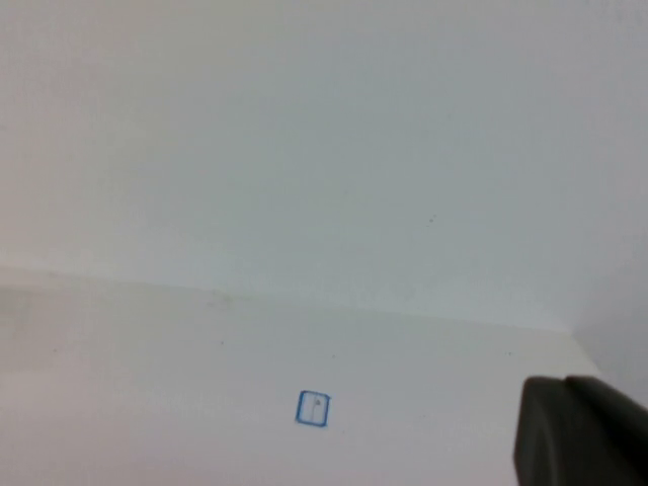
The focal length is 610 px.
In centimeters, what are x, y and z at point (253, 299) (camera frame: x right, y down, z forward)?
(-5.7, 4.5, 56.0)

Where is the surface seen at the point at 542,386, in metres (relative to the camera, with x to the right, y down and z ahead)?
(0.039, 0.024, 0.107)

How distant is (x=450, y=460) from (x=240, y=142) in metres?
0.314

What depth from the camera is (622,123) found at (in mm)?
575

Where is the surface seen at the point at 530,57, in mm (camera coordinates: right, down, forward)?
(186, -168, 537)

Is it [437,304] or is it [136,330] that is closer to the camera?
[136,330]

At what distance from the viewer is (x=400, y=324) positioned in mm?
572

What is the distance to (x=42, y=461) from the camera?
0.378m

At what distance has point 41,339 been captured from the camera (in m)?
0.467

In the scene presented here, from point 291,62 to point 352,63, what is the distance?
0.053 metres

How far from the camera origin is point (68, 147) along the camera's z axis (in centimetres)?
53.5

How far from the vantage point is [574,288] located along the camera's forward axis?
2.171 feet

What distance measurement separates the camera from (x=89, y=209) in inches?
22.16

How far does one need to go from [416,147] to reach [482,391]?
0.224 metres

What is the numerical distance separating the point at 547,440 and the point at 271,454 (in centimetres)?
34.7

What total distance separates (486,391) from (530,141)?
235mm

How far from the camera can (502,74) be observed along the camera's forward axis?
54.2cm

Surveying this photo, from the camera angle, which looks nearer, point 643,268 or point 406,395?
point 406,395

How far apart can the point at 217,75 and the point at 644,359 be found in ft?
1.902

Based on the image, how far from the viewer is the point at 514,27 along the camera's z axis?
0.523 meters

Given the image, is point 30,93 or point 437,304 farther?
point 437,304
